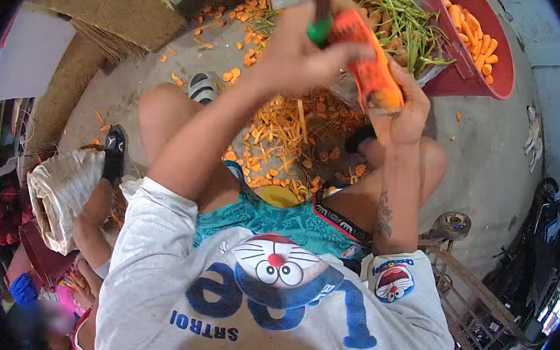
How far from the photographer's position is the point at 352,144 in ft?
2.640

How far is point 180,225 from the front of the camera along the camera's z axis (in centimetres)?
23.6

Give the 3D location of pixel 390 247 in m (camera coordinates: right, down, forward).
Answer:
(0.194, 0.131, 0.308)

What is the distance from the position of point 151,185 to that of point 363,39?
30.7 cm

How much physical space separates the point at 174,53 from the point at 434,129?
1.305m

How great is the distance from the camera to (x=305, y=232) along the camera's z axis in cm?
42.0

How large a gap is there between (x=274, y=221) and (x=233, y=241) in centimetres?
12.7

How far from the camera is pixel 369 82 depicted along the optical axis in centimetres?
19.8

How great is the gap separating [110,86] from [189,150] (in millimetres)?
1010

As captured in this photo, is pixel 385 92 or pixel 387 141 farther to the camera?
pixel 387 141

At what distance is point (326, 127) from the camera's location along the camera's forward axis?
788 mm

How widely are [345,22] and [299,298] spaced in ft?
1.035

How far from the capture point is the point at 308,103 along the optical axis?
2.496 ft

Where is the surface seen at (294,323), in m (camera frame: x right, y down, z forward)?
(0.016, 0.178, 0.197)

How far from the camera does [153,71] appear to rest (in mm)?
718

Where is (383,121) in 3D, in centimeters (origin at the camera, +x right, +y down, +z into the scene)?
(13.7, -7.0, 24.1)

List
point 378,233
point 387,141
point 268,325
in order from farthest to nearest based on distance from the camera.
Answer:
point 378,233 → point 387,141 → point 268,325

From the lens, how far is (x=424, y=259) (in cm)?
27.8

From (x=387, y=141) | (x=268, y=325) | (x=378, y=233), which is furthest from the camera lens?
(x=378, y=233)

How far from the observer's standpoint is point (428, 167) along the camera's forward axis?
0.302 metres

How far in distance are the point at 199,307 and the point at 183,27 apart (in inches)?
39.16
